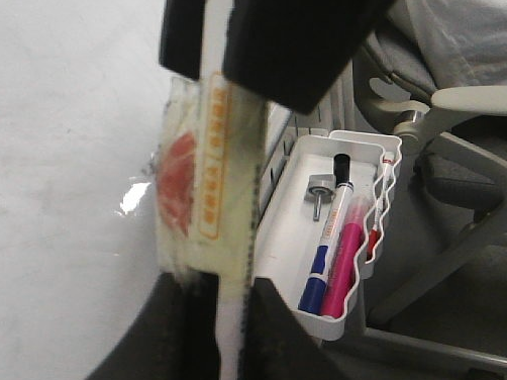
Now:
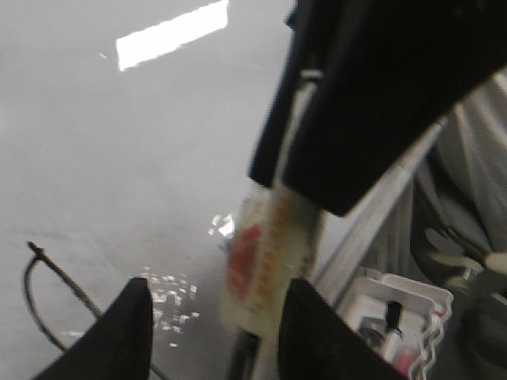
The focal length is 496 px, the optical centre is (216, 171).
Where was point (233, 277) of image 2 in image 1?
moved
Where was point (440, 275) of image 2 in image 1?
[387, 123]
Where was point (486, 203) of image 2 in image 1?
[428, 41]
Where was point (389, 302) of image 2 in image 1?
[337, 156]
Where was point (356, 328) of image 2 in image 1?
[305, 190]
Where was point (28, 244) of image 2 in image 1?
out of view
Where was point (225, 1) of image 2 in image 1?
out of view
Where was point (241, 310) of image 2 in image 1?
moved
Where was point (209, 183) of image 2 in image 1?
[80, 33]
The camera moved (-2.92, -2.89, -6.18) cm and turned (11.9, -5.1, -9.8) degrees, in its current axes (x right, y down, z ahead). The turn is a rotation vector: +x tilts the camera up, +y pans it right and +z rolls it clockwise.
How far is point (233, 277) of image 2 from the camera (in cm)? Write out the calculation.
Same point in image 1: it moved, so can't triangulate
Depth: about 14.9 cm
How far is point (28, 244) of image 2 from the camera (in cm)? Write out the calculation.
Same point in image 1: out of view, so can't triangulate
Depth: about 22.3 cm
